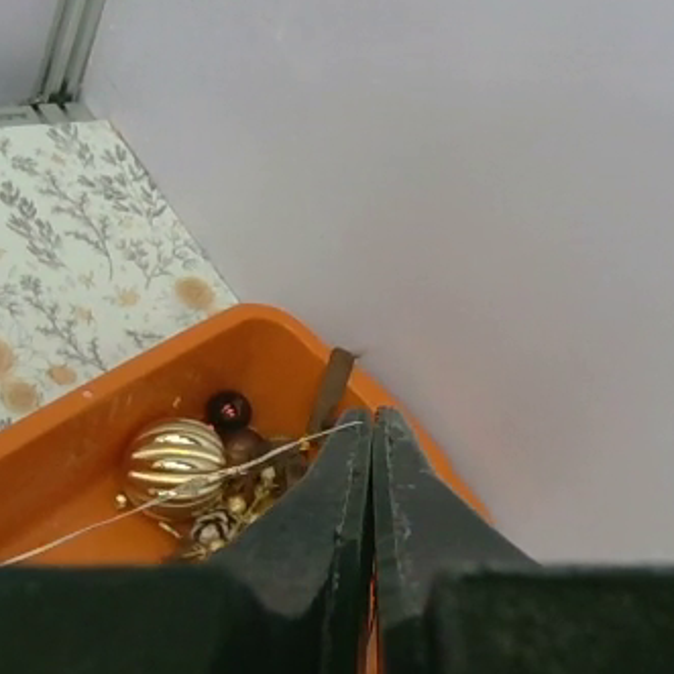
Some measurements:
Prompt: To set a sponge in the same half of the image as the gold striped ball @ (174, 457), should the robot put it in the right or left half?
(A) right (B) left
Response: (B) left

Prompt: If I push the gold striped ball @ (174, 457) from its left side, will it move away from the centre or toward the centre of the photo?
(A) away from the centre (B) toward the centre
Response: (B) toward the centre

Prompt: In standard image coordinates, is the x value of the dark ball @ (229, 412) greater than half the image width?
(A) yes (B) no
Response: (B) no

